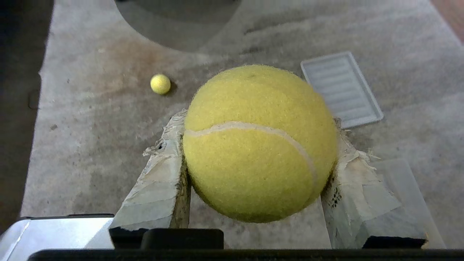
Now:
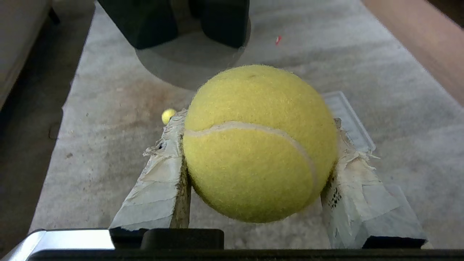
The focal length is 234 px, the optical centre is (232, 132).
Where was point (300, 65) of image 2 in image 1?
[305, 19]
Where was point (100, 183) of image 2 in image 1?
[90, 157]
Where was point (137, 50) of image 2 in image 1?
[117, 3]
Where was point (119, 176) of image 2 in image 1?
[109, 149]
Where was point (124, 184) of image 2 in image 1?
[115, 158]
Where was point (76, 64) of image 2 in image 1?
[49, 20]
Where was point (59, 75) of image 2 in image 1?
[30, 34]
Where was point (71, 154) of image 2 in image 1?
[55, 126]
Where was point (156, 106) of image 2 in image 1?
[144, 70]
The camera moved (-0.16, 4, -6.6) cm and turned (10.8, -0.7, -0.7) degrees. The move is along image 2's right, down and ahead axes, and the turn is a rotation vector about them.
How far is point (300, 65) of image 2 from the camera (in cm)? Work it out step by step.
In image 1: (305, 19)
Lens distortion: small
Corrected for the turn = (305, 19) rotated by (-10.8, 0.7, 0.7) degrees = (304, 70)
Shift in y = 70 - 65 = 5 px, too small to triangulate
Depth ≈ 102.8 cm
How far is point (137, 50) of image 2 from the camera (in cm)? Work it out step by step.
In image 1: (117, 3)
Lens distortion: small
Corrected for the turn = (117, 3) rotated by (-10.8, 0.7, 0.7) degrees = (131, 55)
Shift in x = 131 - 137 = -6 px, too small to triangulate
Depth ≈ 118.8 cm
